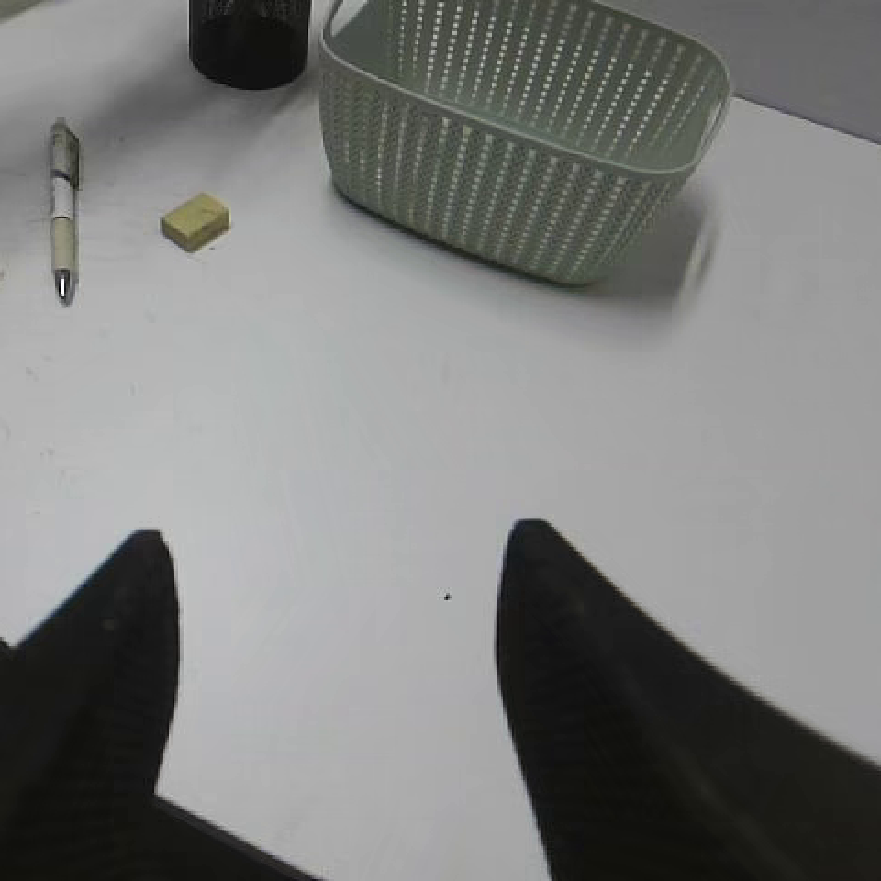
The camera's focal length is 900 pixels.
The straight-line distance between the gripper tips and the beige pen seen at [65, 211] is 40.5 cm.
